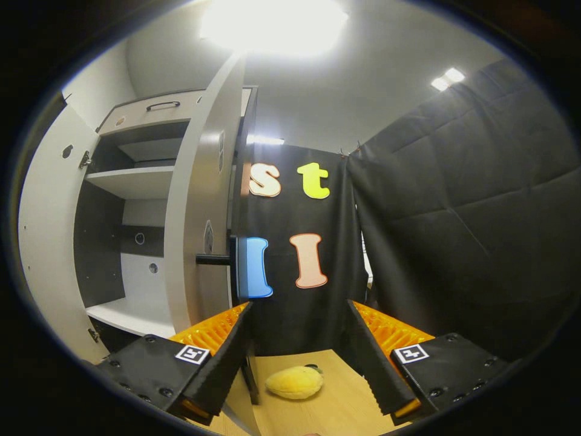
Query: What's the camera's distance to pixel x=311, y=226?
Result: 95.5 centimeters
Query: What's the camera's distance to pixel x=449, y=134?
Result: 47.7 centimeters
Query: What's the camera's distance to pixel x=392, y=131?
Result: 78.6 centimeters
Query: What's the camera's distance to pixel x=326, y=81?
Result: 115.2 centimeters
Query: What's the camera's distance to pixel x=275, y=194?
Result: 92.9 centimeters
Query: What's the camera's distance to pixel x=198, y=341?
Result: 7.8 centimeters
